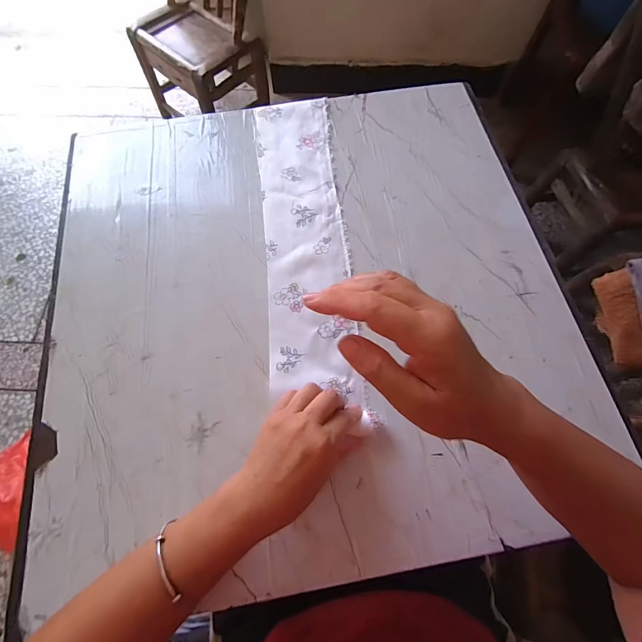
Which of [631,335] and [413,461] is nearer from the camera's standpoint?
[413,461]

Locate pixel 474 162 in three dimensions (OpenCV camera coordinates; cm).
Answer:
(21.4, -22.2, 48.6)

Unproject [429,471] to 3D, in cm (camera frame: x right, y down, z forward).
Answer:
(10.7, 14.9, 34.3)

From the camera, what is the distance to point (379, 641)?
1.355 ft

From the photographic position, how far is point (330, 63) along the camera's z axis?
1.366 meters

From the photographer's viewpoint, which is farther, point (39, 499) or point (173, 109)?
point (173, 109)

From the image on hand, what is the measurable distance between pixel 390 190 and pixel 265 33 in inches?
47.15

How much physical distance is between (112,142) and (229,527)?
53.1 cm

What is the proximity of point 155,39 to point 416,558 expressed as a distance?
5.040 feet

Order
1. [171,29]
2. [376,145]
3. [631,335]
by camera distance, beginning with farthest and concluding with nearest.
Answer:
[171,29]
[631,335]
[376,145]

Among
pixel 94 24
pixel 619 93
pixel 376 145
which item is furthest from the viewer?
pixel 94 24

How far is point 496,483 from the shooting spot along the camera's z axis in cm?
34.2

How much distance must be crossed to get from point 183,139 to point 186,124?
0.031 metres

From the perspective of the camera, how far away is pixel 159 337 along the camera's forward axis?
390mm

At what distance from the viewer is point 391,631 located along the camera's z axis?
0.418 meters

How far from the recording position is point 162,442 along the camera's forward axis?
0.351m

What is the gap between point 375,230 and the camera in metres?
0.449

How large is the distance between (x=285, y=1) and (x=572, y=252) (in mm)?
1232

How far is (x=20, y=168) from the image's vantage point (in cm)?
129.8

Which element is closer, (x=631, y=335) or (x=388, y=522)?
(x=388, y=522)

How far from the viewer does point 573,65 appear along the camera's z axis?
0.946m

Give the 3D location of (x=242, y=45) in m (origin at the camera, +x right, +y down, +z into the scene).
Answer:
(-0.244, -0.854, 1.077)

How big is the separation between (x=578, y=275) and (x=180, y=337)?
0.937m
